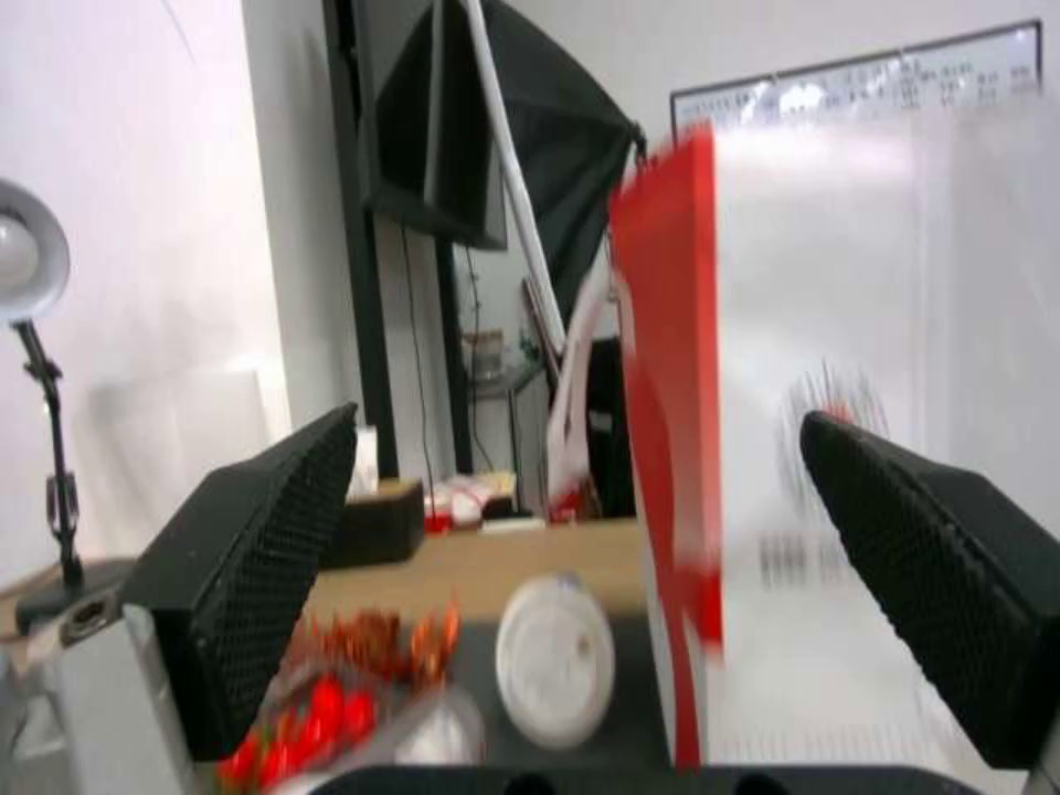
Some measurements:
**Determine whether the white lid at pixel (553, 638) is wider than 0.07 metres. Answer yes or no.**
Yes

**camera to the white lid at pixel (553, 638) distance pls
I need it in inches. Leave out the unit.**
15.7

